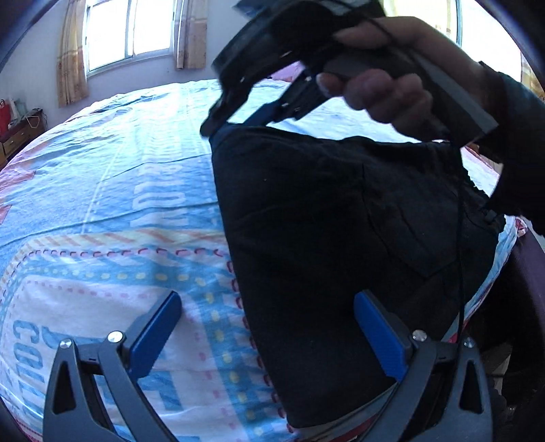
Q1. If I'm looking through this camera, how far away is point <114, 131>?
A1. approximately 29.2 cm

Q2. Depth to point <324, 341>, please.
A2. approximately 9.4 cm

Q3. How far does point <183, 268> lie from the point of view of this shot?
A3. approximately 12.2 cm

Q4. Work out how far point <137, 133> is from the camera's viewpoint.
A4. approximately 27.2 cm

